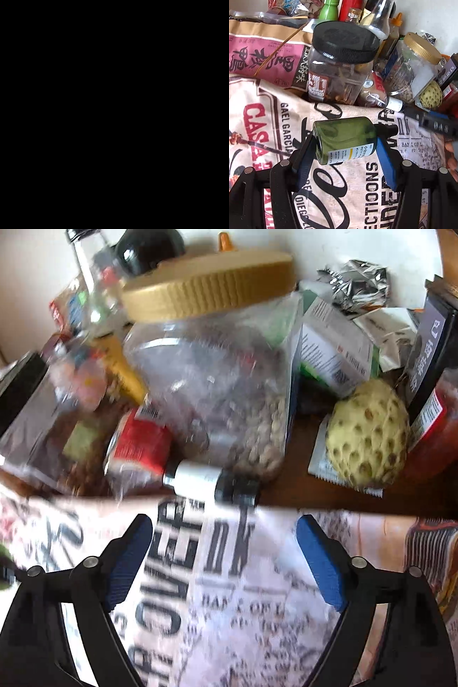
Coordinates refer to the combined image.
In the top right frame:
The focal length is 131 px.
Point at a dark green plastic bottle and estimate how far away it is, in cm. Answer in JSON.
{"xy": [344, 140], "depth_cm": 10.7}
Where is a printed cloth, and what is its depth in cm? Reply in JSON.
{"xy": [261, 138], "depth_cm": 17.4}
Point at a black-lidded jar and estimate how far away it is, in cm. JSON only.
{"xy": [342, 64], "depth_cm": 14.7}
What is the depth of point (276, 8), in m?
0.28
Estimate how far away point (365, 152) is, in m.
0.11
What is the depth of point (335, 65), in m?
0.15
